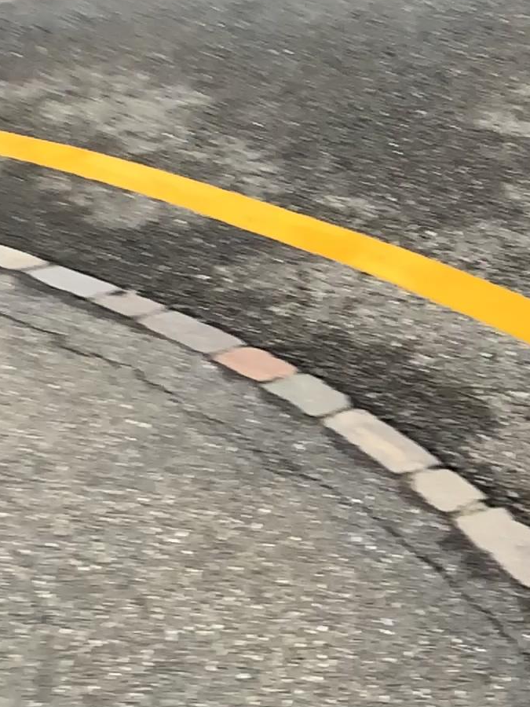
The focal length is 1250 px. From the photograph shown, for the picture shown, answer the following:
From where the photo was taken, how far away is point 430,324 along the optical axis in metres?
2.72

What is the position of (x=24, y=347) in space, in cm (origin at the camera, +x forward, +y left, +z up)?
(268, 51, 1)

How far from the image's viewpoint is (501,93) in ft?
13.3

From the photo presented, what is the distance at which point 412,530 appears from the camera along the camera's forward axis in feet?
6.74

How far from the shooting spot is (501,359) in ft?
8.42

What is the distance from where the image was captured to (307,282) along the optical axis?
9.60ft

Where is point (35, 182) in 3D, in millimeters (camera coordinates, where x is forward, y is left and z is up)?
(3611, 659, 494)

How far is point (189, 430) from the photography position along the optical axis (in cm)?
236

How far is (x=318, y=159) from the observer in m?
3.64

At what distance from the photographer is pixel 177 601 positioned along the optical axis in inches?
76.6

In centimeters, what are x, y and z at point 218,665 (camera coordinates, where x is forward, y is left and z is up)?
(182, 6, -44)

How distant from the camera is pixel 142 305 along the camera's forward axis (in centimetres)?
284
